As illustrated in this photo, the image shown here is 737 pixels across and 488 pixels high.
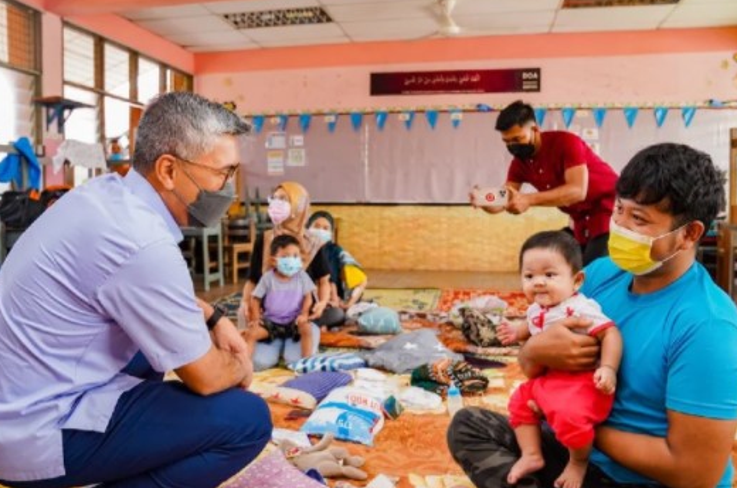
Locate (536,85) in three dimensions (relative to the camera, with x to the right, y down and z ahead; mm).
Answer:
(2222, -2090, 8957)

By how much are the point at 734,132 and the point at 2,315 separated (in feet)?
19.9

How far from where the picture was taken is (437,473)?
7.41ft

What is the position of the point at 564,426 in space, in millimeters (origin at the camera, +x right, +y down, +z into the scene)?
(435, 404, 1480)

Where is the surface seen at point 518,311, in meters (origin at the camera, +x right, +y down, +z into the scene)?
(1.25, 0.56, 5.60)

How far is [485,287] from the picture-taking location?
744 cm

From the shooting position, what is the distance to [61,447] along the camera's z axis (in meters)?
1.48

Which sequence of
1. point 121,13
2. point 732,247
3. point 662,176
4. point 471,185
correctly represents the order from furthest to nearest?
point 471,185 > point 121,13 > point 732,247 > point 662,176

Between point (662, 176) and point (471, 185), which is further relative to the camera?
point (471, 185)

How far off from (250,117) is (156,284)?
8.59m

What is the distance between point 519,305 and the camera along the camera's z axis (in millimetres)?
5921

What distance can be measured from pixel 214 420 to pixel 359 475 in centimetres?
76

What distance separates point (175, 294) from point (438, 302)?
4925 mm

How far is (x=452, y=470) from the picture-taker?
2.28 m

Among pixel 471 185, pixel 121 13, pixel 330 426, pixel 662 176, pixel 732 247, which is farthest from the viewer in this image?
pixel 471 185

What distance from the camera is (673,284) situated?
146cm

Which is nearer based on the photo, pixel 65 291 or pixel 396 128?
pixel 65 291

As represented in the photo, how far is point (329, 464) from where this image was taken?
85.2 inches

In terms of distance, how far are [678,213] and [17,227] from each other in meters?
4.69

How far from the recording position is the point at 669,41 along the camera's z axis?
28.4ft

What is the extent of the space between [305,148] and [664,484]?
28.2 feet

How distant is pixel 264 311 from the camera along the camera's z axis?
3.94m
